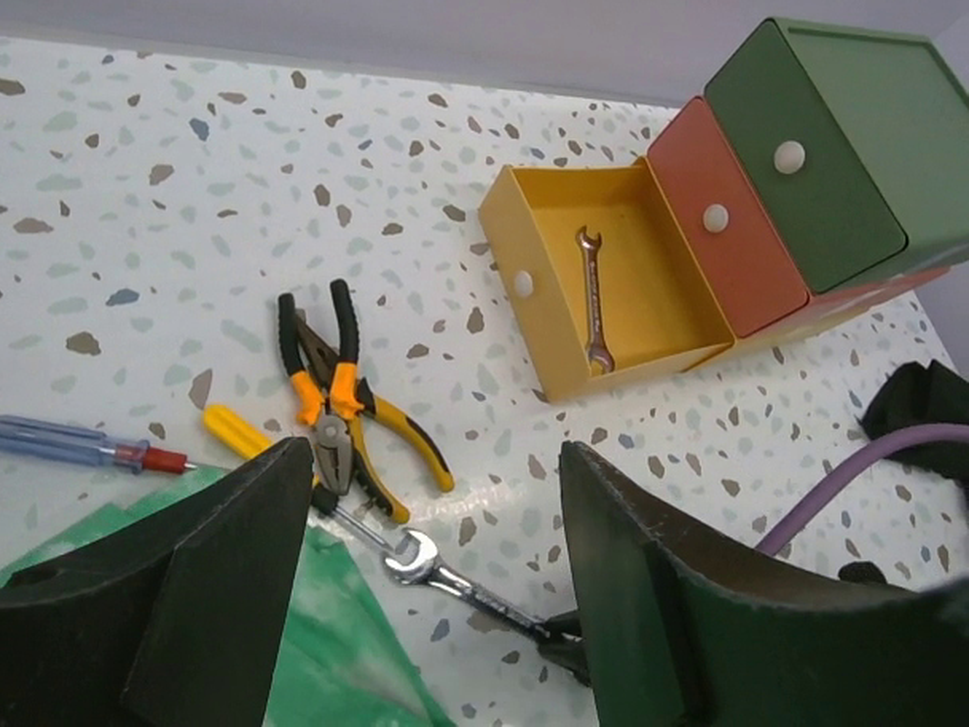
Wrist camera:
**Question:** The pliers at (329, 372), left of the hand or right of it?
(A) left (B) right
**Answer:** (A)

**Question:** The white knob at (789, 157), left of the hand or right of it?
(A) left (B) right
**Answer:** (B)

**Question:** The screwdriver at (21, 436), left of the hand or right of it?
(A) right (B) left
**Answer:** (B)

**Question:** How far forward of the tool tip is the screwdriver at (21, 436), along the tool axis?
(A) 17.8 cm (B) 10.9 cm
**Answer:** (B)

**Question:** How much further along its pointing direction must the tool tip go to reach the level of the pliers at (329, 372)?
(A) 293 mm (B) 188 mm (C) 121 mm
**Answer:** (B)

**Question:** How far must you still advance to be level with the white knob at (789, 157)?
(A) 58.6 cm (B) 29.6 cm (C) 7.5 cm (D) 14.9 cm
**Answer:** (B)

